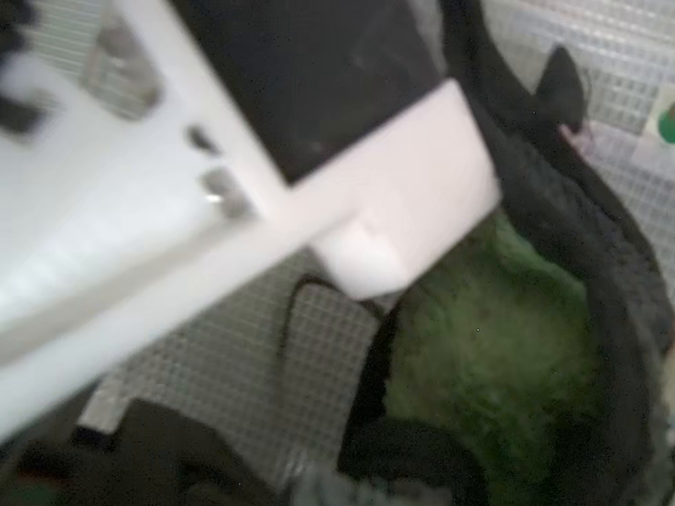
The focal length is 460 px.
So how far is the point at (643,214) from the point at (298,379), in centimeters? 10.0 centimeters
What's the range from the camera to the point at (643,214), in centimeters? 9.8 centimeters
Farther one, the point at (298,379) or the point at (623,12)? the point at (298,379)
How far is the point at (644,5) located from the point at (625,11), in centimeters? 0.5 centimeters
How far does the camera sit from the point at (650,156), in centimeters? 9.9 centimeters
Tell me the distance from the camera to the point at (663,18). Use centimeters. 10.2 centimeters
